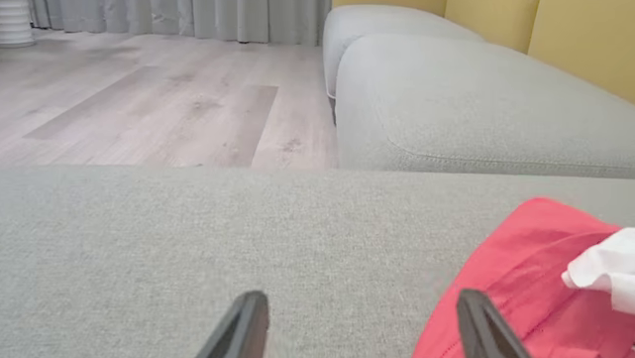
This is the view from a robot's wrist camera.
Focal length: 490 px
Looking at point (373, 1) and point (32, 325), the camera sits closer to point (32, 325).
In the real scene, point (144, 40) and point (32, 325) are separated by 353.9 centimetres, point to point.
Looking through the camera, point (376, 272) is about 28.0 centimetres away.
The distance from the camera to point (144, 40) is 349.4 centimetres.
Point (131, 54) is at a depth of 300.8 centimetres.
